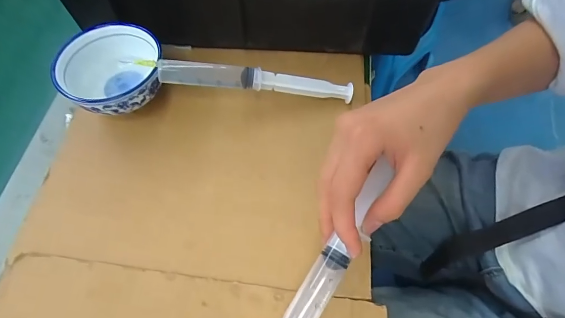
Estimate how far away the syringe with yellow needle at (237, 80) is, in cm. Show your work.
Edges: (120, 62), (353, 86)
True span ≈ 22.7 cm
Span in pixels = √((353 - 120)² + (86 - 62)²) = 234 px
Focal length ≈ 350 px
Depth = focal length · true span / span in pixels = 350 · 22.7 / 234 = 34.0 cm
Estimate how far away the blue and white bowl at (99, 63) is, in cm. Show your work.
Edges: (50, 69), (157, 69)
True span ≈ 10.7 cm
Span in pixels = 157 - 50 = 107 px
Depth = focal length · true span / span in pixels = 350 · 10.7 / 107 = 35.0 cm
